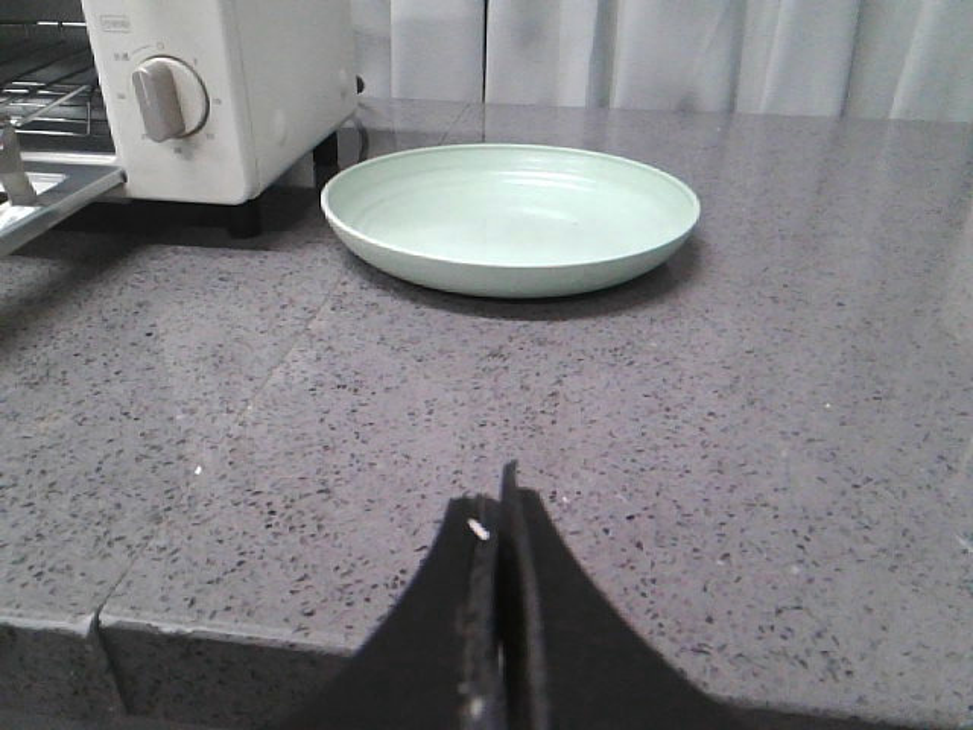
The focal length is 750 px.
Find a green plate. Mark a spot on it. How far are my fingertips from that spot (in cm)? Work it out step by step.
Where the fingertips would meet: pixel (501, 553), depth ≈ 11.7 cm
Green plate: pixel (519, 221), depth ≈ 42.8 cm
Forward = object depth - fingertip depth = 42.8 - 11.7 = 31.1 cm
Right of the fingertips ≈ 1.8 cm
Down from the fingertips ≈ -10.4 cm
Distance = √(forward² + right² + down²) = √(31.1² + 1.8² + (-10.4)²) = 32.8 cm
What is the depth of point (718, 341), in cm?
31.7
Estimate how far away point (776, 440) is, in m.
0.257
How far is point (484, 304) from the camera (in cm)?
34.4
